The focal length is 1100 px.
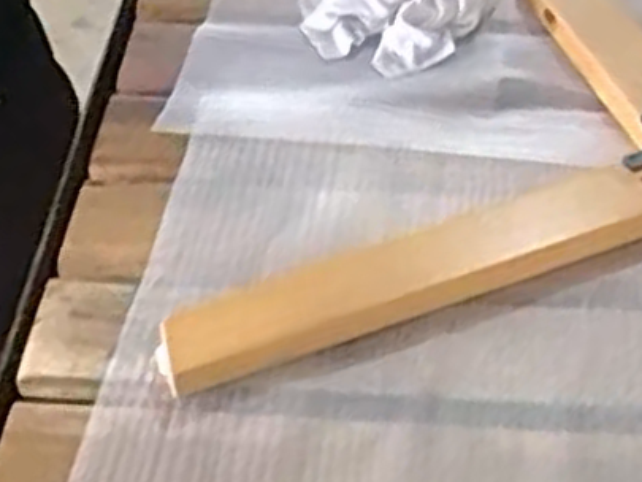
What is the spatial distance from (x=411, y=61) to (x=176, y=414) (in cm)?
41.3

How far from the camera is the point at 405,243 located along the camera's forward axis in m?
0.77

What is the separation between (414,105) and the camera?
92.9 cm

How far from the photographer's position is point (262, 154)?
2.883 feet

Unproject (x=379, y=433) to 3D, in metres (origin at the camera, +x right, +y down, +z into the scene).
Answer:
(0.037, 0.121, 0.696)

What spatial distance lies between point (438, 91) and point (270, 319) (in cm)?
30.3

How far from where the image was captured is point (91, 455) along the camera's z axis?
27.60 inches

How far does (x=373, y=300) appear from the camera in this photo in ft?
2.36

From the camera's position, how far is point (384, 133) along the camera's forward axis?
906mm

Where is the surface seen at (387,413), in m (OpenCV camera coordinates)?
(0.043, 0.110, 0.707)

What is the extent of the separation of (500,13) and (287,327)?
17.93 inches

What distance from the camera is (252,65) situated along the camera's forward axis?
98.7 centimetres

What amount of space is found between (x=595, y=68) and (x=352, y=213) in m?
0.27

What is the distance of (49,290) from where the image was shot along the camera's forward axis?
79.7 centimetres

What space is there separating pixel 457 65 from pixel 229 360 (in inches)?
15.01

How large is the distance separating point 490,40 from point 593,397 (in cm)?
39.8

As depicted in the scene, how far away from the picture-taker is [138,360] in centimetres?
73.8

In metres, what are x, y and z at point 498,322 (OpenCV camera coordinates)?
(0.121, 0.055, 0.748)
